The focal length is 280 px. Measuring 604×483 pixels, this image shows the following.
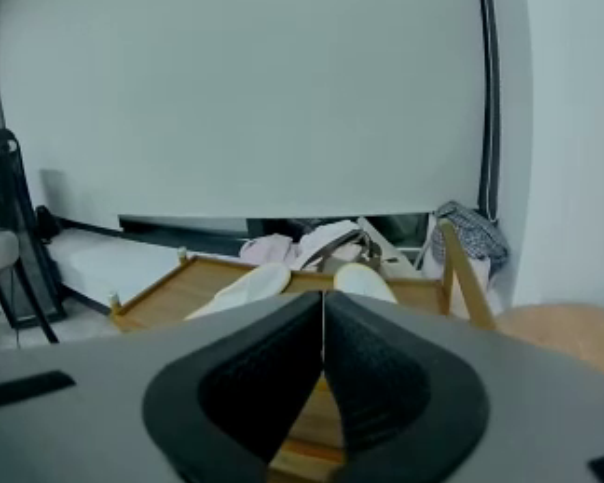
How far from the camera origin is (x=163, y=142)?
1.094 m

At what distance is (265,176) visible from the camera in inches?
40.79

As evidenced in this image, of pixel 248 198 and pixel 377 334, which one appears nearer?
pixel 377 334

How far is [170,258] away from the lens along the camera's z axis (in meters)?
1.401

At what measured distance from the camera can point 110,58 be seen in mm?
1001

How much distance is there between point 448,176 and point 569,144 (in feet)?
1.395

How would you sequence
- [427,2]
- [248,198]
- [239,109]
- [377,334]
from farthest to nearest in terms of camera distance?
[248,198] → [239,109] → [427,2] → [377,334]

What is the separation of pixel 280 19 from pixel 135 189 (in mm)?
1027

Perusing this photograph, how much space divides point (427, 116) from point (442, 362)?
0.918 metres

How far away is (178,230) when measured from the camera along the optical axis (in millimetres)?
1552

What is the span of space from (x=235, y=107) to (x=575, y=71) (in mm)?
1048

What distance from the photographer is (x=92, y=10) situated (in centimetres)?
92.2

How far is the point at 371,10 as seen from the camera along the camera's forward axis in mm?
659

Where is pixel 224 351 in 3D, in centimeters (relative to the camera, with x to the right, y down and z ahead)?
(-2.1, 3.0, 7.7)

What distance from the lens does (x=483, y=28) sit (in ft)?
1.949

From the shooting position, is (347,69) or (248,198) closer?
(347,69)

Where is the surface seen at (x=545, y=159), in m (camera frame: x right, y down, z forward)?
(0.589, -0.164, 0.521)

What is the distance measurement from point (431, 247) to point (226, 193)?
2.623ft

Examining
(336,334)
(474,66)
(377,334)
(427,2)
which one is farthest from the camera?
(474,66)

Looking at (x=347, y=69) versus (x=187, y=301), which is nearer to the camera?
(x=187, y=301)

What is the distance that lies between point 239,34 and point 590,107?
1.097 m

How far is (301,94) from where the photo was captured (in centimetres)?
85.2

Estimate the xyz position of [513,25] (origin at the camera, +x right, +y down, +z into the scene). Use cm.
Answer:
(55.0, -52.4, 46.1)
